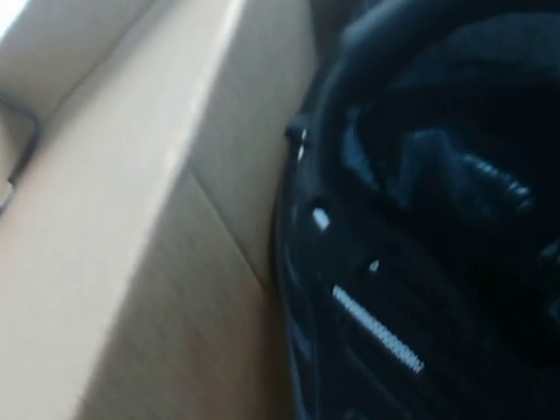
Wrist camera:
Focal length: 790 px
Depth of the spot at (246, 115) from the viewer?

235 mm

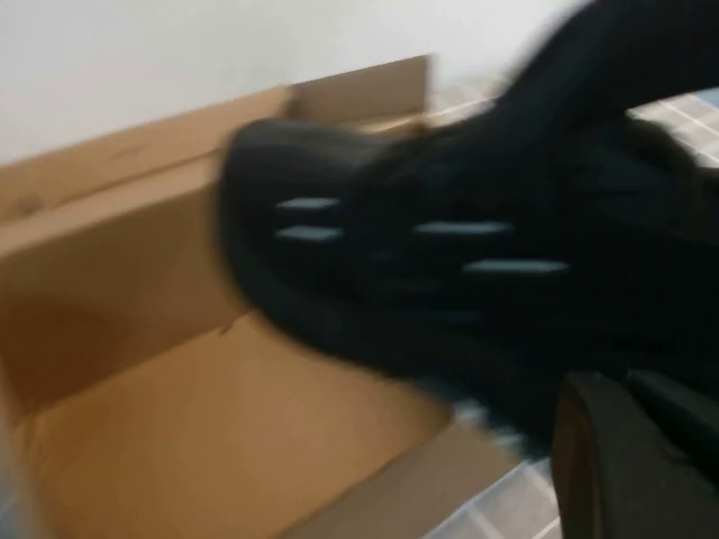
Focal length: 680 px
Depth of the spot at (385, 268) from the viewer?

235 mm

